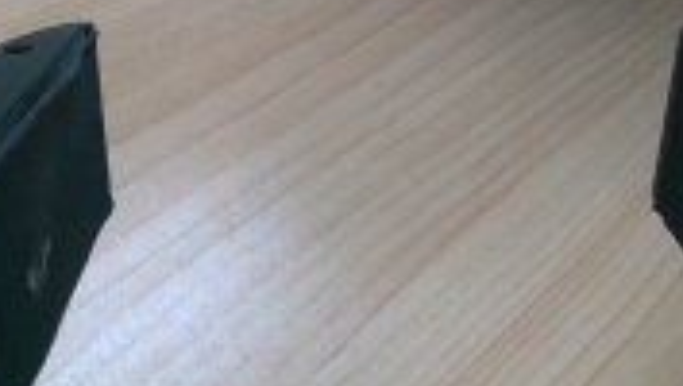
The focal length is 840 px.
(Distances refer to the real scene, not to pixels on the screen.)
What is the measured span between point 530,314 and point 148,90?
0.387ft

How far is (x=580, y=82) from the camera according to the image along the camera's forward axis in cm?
27.3

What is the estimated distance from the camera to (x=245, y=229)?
0.214m

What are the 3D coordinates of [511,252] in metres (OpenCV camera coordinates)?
(0.046, 0.016, 0.232)

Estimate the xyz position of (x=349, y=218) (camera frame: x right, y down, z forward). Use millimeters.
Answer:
(2, 6, 224)

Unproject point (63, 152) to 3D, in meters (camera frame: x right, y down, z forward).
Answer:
(-0.031, -0.005, 0.093)

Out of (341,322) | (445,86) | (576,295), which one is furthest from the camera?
(445,86)

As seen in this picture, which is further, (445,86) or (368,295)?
(445,86)

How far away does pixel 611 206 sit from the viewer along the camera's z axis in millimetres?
249

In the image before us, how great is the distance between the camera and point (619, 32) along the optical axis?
292 mm

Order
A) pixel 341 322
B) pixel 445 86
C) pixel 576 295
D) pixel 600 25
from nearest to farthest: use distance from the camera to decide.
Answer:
pixel 341 322 → pixel 576 295 → pixel 445 86 → pixel 600 25

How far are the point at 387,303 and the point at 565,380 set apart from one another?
0.158 feet

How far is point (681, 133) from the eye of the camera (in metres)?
0.104

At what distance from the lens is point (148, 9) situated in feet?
0.797

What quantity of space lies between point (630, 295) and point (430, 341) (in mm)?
62

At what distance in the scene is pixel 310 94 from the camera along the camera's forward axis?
24.2cm

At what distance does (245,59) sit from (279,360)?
0.294 feet

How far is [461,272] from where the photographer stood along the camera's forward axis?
0.737 feet

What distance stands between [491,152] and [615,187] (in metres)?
0.039

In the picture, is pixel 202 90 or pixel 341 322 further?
pixel 202 90

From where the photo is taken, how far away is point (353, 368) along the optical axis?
0.203m

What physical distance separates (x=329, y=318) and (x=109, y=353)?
5.2cm

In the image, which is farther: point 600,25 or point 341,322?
point 600,25
